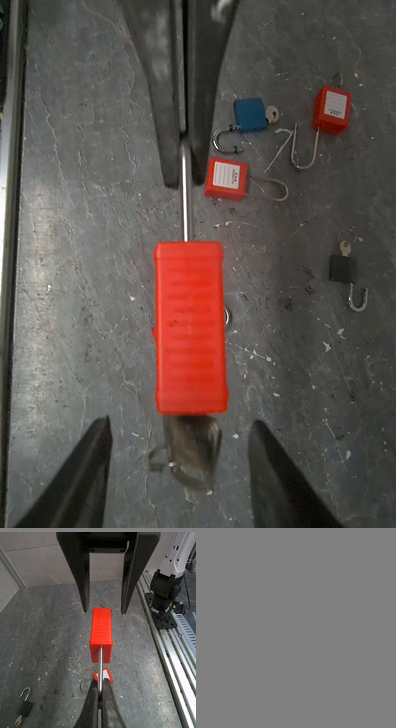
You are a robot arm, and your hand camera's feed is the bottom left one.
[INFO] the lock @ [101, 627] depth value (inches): 4.2
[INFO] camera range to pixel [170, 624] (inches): 15.4
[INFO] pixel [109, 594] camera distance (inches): 21.7
